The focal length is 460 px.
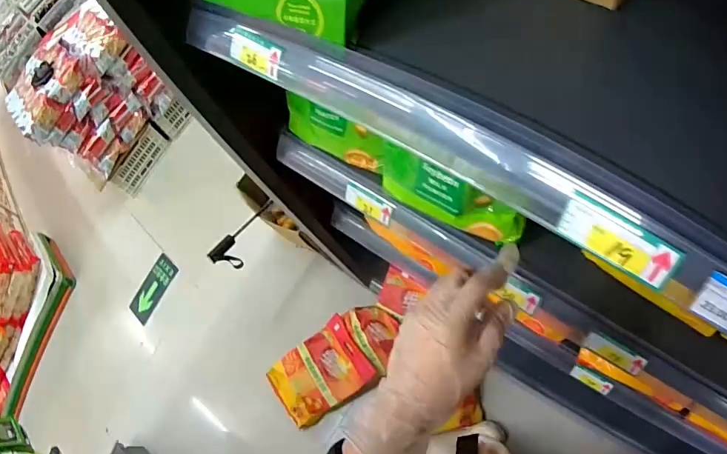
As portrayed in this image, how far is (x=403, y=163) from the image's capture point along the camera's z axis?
558 millimetres

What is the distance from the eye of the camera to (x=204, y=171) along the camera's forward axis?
2.212m

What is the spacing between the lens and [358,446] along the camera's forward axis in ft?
1.042

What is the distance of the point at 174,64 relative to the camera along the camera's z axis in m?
0.550

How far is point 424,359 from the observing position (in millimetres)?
313

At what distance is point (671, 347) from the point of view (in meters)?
0.449

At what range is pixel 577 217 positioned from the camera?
0.290m

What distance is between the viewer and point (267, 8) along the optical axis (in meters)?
0.388

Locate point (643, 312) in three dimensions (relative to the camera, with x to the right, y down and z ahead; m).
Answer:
(0.333, 0.103, 0.469)

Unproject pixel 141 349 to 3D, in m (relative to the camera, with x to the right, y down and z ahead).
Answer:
(-0.960, 0.482, 1.715)

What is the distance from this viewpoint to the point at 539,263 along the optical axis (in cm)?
54.6
